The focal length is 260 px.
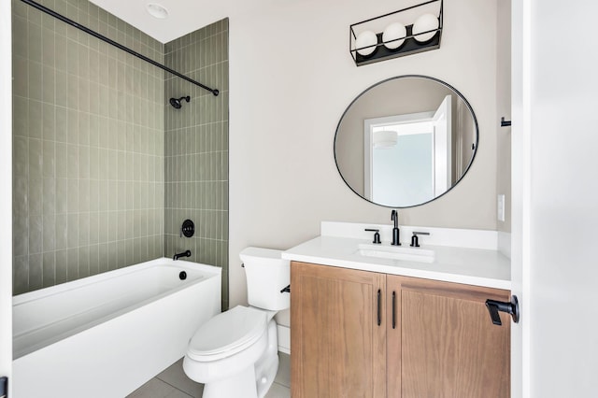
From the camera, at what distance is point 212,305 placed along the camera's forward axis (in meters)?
2.11

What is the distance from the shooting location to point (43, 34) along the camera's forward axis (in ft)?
5.71

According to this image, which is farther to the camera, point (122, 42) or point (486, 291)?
point (122, 42)

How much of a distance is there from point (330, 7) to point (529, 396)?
6.86ft

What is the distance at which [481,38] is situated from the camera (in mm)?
1374

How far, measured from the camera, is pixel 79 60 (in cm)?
193

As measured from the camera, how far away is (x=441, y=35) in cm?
145

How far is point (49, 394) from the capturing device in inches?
47.1

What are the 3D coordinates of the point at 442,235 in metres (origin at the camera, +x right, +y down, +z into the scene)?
(0.80, 0.21, 1.45)

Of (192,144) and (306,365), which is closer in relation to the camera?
(306,365)

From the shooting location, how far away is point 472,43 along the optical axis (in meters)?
1.39

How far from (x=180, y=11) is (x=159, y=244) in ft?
6.62

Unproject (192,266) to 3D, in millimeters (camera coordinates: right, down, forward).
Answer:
(-935, 597, 2291)

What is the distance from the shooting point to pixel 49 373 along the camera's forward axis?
3.92 ft

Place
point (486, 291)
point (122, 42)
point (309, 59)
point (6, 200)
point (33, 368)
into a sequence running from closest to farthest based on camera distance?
point (6, 200) → point (486, 291) → point (33, 368) → point (309, 59) → point (122, 42)

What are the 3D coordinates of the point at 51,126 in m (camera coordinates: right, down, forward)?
(-1.69, -0.49, 1.78)

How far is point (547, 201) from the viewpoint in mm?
479

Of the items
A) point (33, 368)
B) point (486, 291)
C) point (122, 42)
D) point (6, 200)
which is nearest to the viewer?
point (6, 200)

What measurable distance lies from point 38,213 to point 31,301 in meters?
0.55

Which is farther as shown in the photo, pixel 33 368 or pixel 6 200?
pixel 33 368

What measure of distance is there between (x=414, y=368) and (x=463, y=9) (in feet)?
5.88

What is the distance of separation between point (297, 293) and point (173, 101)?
81.9 inches

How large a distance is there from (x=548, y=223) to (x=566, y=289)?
122 mm
